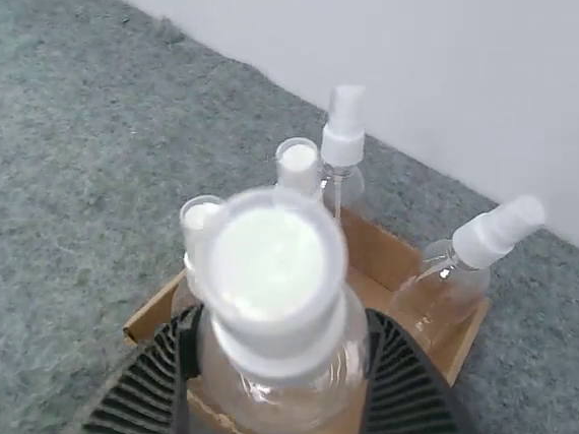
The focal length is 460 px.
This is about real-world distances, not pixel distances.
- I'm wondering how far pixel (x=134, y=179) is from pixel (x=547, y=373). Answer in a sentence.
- The segment joining pixel (x=547, y=373) and pixel (x=134, y=179) has a length of 33 cm.
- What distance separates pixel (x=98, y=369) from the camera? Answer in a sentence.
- Along the camera's viewing axis, pixel (x=98, y=369) is 27 cm out.
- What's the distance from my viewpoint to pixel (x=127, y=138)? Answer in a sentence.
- Pixel (x=127, y=138) is at a depth of 39 cm.
